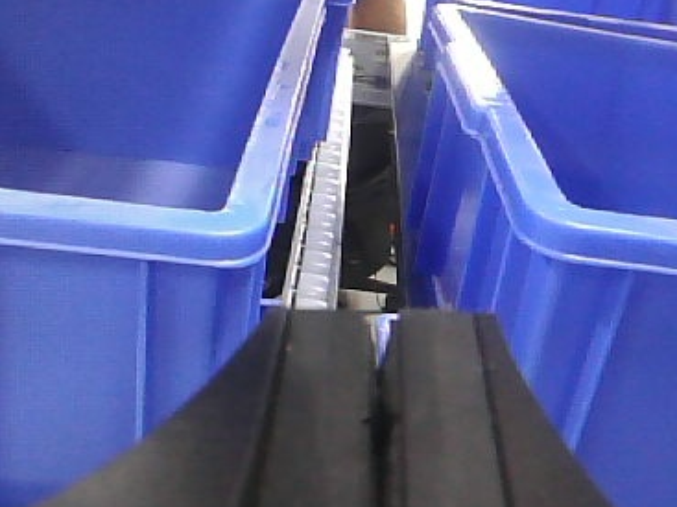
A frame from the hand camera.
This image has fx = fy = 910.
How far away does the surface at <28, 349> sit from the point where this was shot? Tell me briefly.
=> 366 mm from the camera.
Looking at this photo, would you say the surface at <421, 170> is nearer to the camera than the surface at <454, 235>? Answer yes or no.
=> no
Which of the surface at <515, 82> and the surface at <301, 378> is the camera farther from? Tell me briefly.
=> The surface at <515, 82>, I'd say.
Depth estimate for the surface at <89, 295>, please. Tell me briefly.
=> Looks like 352 mm.
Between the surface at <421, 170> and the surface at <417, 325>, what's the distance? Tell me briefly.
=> Just about 584 mm.
